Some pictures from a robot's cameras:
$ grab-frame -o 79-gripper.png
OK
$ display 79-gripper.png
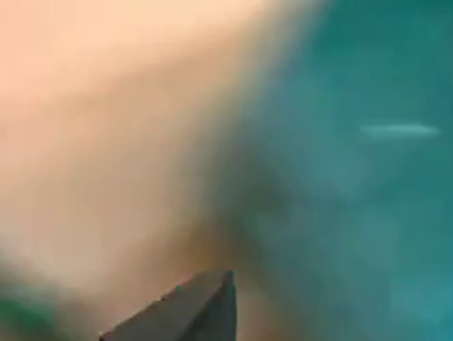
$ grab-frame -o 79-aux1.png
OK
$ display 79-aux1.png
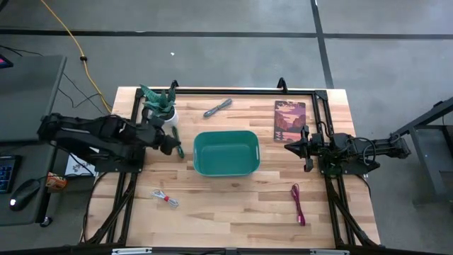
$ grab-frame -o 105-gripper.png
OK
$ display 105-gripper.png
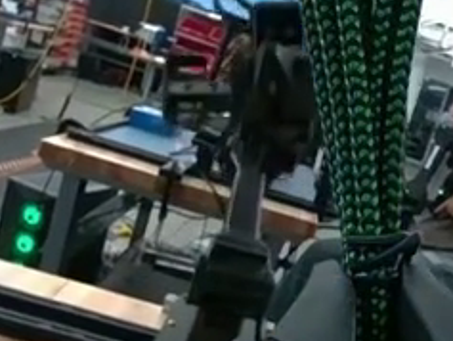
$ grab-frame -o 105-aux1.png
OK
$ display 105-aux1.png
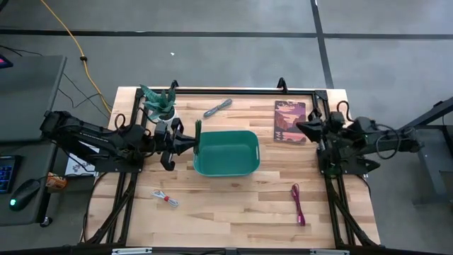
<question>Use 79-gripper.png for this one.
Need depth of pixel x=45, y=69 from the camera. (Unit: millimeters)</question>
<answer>roughly 300 mm</answer>
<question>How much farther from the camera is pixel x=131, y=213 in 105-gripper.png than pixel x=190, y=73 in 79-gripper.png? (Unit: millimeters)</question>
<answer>2387 mm</answer>
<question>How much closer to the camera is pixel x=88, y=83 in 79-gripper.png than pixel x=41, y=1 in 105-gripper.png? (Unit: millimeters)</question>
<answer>5484 mm</answer>
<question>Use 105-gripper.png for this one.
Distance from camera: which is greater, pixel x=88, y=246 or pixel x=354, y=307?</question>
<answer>pixel x=88, y=246</answer>
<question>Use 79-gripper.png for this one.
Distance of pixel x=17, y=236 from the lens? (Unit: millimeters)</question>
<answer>roughly 280 mm</answer>
